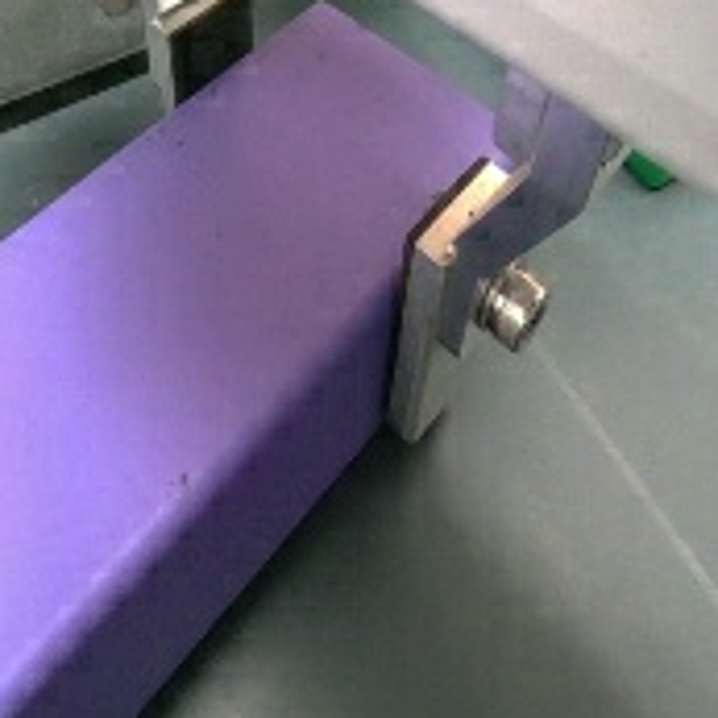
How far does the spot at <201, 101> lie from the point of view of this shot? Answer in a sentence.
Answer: The range from the camera to the spot at <201, 101> is 0.147 m.
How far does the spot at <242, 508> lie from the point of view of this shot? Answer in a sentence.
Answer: The range from the camera to the spot at <242, 508> is 0.114 m.
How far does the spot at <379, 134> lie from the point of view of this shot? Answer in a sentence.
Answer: The range from the camera to the spot at <379, 134> is 0.147 m.
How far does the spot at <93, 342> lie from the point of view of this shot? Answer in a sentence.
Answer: The range from the camera to the spot at <93, 342> is 0.114 m.
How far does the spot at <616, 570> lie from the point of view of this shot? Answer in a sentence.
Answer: The range from the camera to the spot at <616, 570> is 0.134 m.
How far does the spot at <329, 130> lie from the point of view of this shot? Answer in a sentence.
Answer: The range from the camera to the spot at <329, 130> is 0.146 m.
